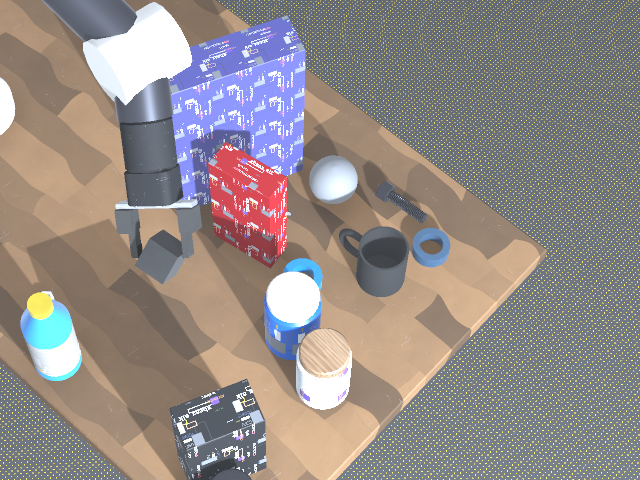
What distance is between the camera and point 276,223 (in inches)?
71.87

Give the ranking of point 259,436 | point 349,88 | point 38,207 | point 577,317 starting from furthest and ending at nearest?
point 349,88 → point 577,317 → point 38,207 → point 259,436

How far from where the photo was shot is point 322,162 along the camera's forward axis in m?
1.922

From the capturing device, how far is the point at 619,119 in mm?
3111

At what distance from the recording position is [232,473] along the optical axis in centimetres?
166.5

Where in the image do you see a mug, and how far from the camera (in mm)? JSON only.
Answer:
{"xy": [378, 259], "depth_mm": 1915}

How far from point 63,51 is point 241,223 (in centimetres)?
43.8

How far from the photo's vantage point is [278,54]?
173.6 cm

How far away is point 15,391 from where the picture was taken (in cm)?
276.4

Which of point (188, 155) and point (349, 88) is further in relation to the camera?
point (349, 88)

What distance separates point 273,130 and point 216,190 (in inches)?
4.67

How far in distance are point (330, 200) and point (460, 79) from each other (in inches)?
51.21

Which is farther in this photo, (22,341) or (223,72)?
(22,341)

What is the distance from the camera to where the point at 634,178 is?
9.967 ft

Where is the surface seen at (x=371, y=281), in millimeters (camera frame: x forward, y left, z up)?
(1860, -68, -55)

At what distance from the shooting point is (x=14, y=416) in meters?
2.739

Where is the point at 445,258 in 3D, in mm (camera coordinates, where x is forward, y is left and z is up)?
(1912, -170, -25)

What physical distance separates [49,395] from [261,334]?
28.5cm
